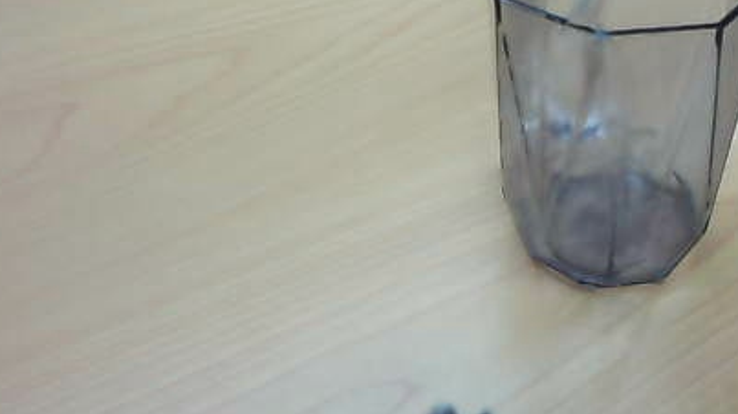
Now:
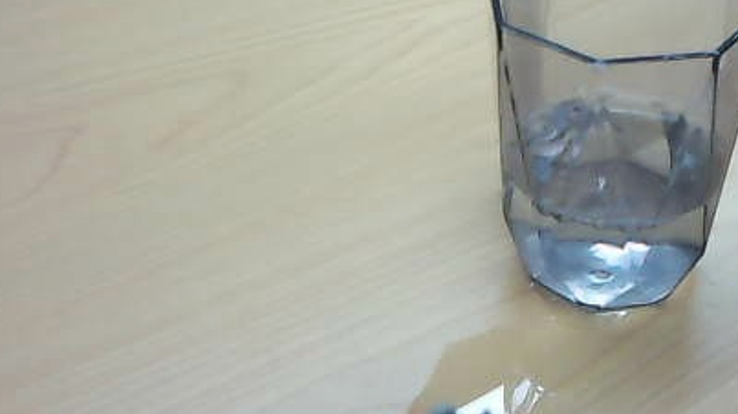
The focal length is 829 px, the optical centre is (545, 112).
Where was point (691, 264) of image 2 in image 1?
[693, 240]
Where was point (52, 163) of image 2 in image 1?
[47, 141]
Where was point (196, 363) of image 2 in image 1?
[194, 341]
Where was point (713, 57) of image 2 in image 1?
[716, 29]
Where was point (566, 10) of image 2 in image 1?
out of view
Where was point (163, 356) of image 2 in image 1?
[161, 334]
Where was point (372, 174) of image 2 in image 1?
[371, 151]
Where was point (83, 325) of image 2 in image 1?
[79, 303]
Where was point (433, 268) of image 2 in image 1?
[432, 245]
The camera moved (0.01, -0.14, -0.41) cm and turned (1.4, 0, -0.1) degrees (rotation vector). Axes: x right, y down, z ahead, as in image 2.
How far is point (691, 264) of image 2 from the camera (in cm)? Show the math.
Match in image 1: (693, 240)
Lens distortion: small
Corrected for the turn = (693, 240) rotated by (-1.4, 0, 0.1) degrees = (693, 261)
Shift in y = 261 - 264 = -3 px, too small to triangulate
Estimated depth ≈ 27.2 cm
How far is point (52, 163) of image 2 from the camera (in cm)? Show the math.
Match in image 1: (47, 141)
Lens distortion: small
Corrected for the turn = (47, 141) rotated by (-1.4, 0, 0.1) degrees = (46, 160)
Shift in x = 46 - 52 = -6 px, too small to triangulate
Estimated depth ≈ 33.5 cm
